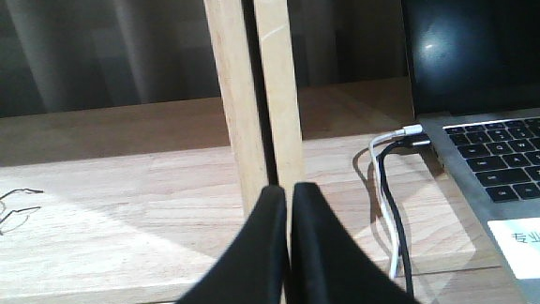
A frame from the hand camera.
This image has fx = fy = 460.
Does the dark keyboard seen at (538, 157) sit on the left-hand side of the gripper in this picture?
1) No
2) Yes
1)
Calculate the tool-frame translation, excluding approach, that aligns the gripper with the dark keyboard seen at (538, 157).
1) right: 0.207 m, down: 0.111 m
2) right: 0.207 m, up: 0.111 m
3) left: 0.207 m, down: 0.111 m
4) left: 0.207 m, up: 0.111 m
1)
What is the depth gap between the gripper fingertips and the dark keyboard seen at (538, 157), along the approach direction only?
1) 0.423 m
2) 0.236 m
2)
